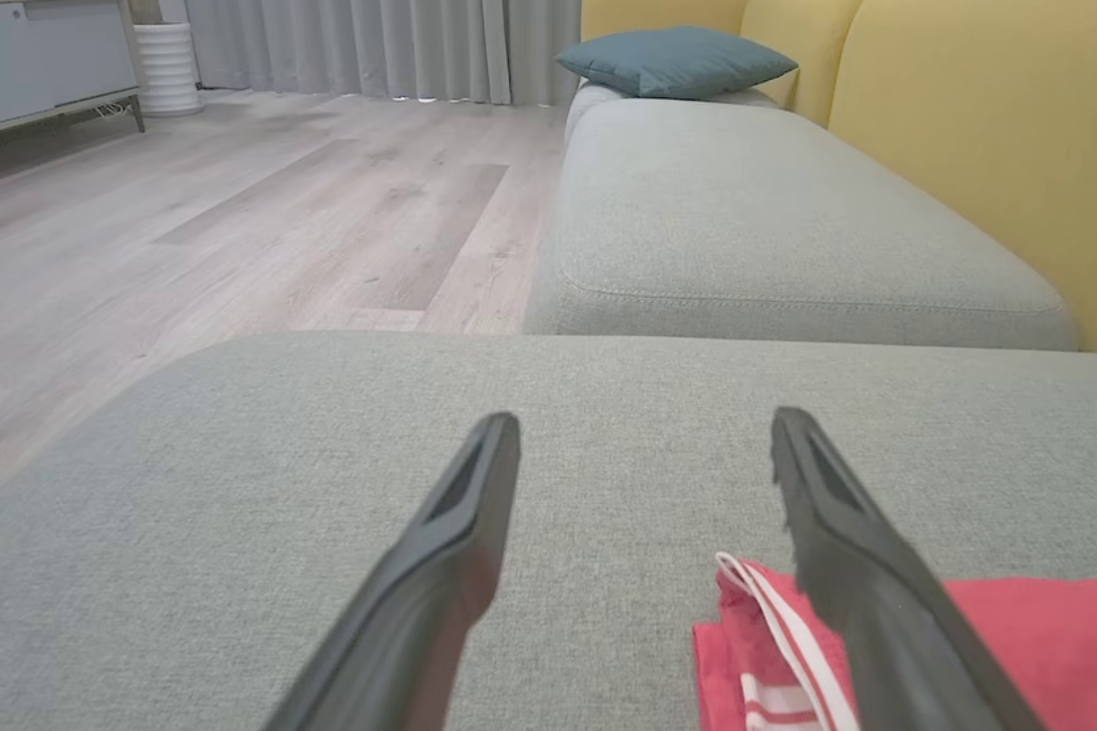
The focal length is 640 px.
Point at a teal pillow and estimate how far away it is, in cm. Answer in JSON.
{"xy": [685, 62], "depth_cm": 156.5}
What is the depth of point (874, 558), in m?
0.075
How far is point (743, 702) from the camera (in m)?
0.194
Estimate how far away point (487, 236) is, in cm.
166.2
